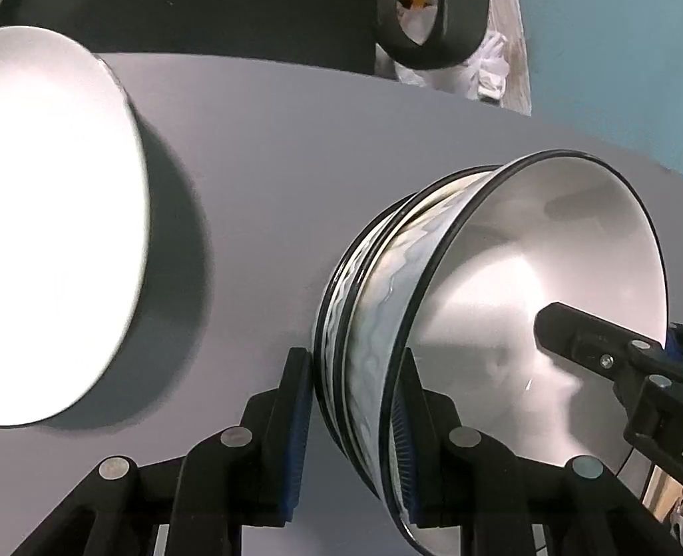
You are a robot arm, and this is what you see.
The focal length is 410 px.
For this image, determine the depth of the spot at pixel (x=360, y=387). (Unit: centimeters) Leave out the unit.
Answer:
9.4
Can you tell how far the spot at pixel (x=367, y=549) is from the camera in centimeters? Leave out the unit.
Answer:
23.2
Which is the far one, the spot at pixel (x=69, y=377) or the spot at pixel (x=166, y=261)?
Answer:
spot at pixel (x=166, y=261)
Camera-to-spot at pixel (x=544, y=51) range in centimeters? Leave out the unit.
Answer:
53.2
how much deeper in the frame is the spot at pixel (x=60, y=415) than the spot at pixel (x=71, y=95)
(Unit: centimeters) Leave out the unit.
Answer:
3.9
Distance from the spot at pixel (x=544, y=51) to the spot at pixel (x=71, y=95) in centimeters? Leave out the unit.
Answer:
66.4
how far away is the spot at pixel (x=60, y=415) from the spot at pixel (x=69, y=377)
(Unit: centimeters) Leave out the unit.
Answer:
6.6
